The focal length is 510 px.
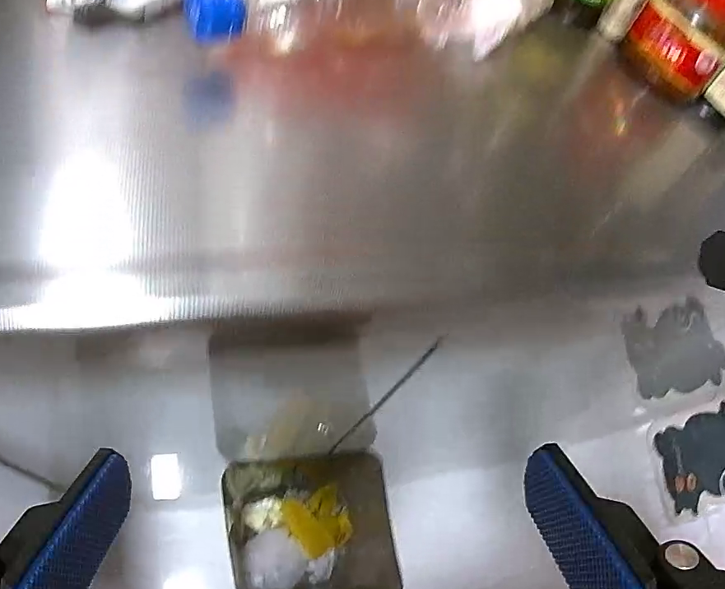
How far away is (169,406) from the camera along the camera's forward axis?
32.3 cm

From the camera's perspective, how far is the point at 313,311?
0.552ft

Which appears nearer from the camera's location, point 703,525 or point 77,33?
point 77,33

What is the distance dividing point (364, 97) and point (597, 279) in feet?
0.447

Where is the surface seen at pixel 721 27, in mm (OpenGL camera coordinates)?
(278, 205, -275)

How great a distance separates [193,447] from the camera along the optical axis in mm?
447

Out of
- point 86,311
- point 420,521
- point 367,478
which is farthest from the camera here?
point 420,521

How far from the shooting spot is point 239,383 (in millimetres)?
306

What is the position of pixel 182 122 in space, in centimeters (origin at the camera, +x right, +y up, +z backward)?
(-7.4, 7.2, -19.3)

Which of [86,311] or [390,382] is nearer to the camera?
[86,311]

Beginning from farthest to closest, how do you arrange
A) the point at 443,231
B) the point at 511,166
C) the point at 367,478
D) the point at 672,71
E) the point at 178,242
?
the point at 367,478 → the point at 672,71 → the point at 511,166 → the point at 443,231 → the point at 178,242

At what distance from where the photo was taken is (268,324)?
16.8cm

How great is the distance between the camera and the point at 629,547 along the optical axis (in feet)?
0.227

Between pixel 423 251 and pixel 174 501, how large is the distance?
78.7 centimetres

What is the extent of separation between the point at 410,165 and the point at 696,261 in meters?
0.179

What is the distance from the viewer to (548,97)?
280mm

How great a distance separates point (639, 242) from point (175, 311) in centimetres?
22.2

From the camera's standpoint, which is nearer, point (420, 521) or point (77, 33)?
point (77, 33)

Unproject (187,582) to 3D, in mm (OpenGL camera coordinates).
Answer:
(-299, -499, -740)

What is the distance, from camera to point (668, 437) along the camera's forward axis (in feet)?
3.862

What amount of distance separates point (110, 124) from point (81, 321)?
0.297ft

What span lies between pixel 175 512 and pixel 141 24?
79.6cm

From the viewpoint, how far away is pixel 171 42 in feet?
0.719
